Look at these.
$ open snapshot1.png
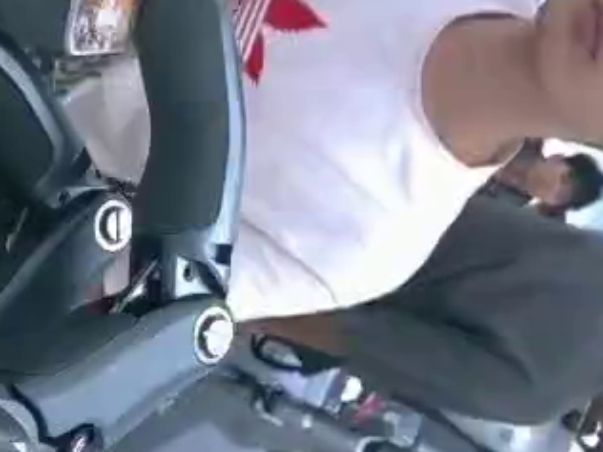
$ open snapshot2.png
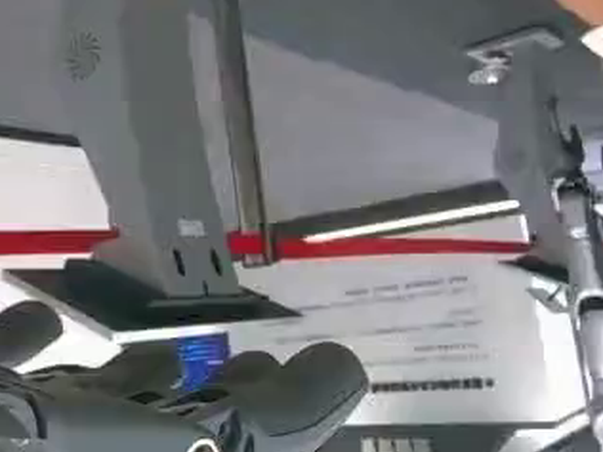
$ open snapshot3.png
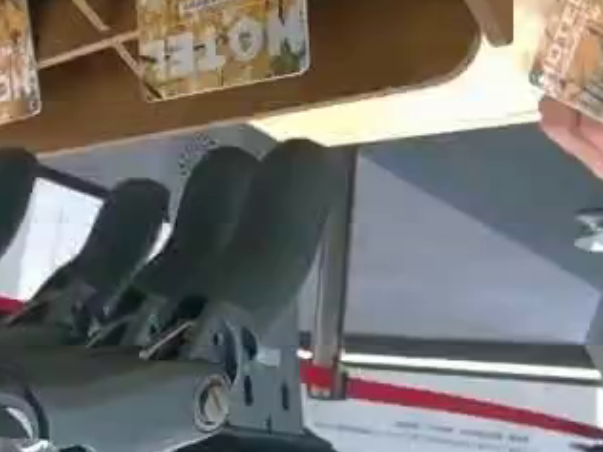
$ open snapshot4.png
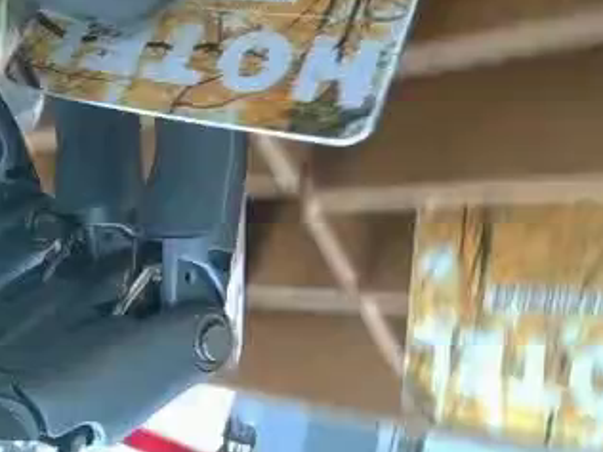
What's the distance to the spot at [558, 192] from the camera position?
I'd estimate 0.149 m.
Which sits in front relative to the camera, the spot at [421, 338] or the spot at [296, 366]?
The spot at [421, 338] is closer to the camera.
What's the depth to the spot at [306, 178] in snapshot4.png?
About 0.182 m.
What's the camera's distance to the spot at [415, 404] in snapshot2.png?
Approximately 7.379 m.
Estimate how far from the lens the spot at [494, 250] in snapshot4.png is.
About 0.171 m.
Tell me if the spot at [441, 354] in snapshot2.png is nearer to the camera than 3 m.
No.
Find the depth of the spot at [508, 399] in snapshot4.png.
0.163 m.
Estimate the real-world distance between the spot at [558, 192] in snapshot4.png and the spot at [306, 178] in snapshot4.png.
I get 0.054 m.
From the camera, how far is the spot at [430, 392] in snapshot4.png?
It's 0.174 m away.
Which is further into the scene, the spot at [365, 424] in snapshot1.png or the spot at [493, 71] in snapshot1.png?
Probably the spot at [365, 424] in snapshot1.png.
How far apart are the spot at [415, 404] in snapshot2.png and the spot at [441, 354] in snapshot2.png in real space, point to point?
I get 0.496 m.
